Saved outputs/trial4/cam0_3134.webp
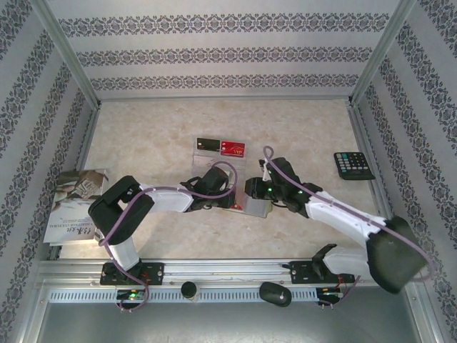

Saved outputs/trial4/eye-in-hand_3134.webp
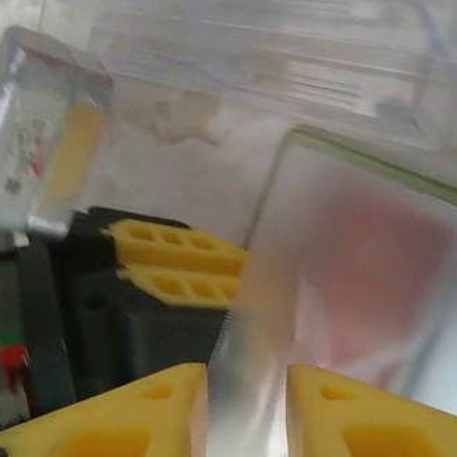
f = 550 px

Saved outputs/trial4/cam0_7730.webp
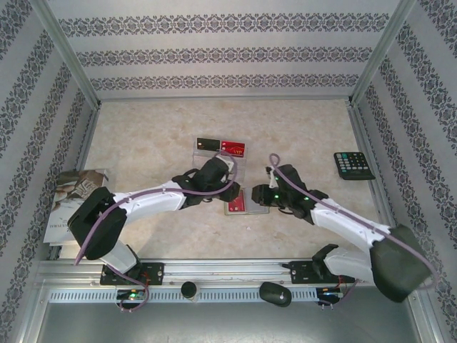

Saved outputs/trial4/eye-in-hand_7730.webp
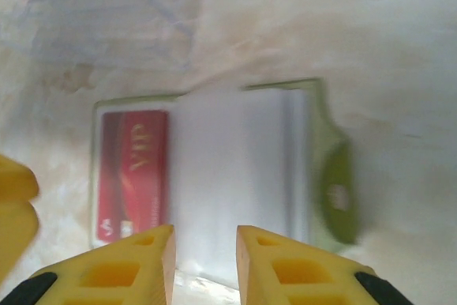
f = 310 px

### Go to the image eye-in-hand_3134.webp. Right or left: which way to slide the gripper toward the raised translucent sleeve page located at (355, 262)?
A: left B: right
B: right

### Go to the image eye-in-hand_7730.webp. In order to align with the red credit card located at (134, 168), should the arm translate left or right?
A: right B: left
B: left

